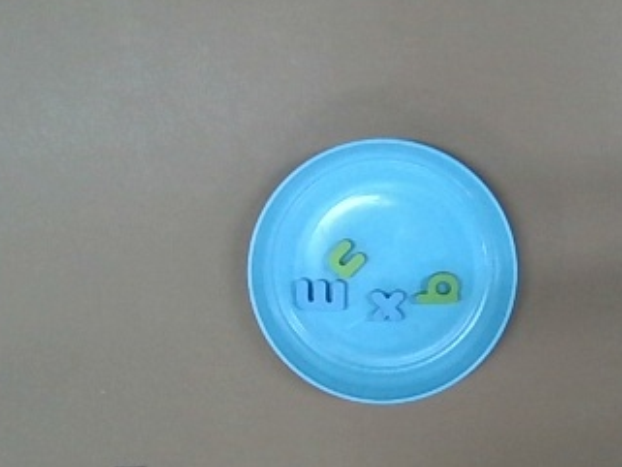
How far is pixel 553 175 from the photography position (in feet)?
1.82

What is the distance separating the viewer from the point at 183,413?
0.61m

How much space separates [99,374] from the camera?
0.62m

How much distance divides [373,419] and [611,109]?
0.30 m

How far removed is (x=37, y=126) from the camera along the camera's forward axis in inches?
23.39

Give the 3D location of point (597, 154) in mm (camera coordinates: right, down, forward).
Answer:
(219, -61, 550)

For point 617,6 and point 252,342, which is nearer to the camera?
point 617,6

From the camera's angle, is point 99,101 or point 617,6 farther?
point 99,101

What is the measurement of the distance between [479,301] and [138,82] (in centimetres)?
30.4

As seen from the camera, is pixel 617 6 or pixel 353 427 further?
pixel 353 427

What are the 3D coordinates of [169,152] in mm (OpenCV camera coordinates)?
(-104, -61, 586)

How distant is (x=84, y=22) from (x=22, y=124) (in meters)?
0.09

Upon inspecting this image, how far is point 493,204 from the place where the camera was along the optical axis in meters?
0.54

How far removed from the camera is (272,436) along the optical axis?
0.61 meters

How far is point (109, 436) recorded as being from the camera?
622mm

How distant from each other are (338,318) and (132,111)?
0.22 m

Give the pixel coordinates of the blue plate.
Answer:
(413, 196)

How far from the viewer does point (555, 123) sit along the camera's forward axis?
1.806 feet
